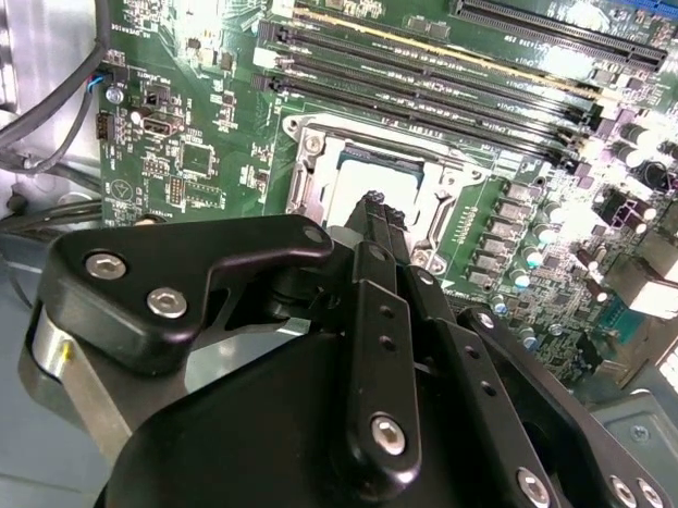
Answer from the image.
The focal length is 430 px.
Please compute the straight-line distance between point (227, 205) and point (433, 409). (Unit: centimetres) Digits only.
17.9

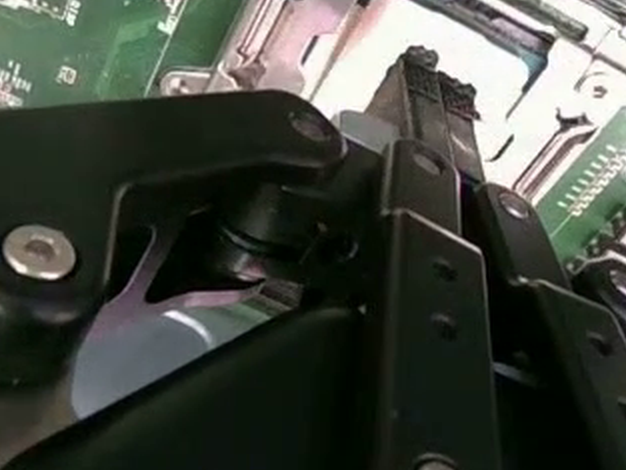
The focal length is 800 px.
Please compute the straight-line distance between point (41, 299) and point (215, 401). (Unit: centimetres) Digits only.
1.7

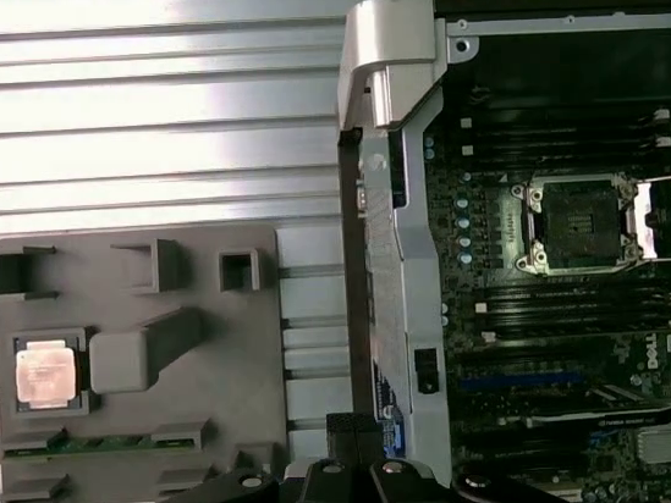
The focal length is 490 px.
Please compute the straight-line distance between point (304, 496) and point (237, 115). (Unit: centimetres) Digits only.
33.3

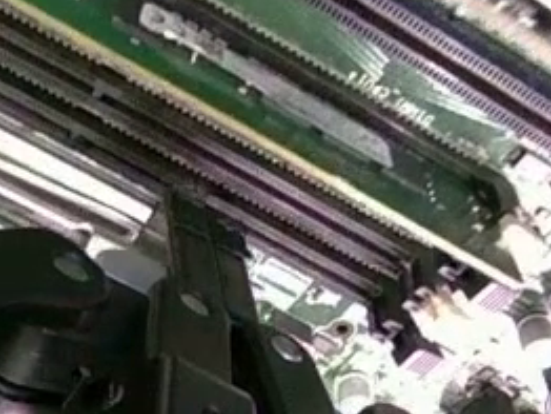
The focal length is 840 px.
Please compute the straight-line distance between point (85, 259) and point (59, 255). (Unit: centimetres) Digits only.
0.5

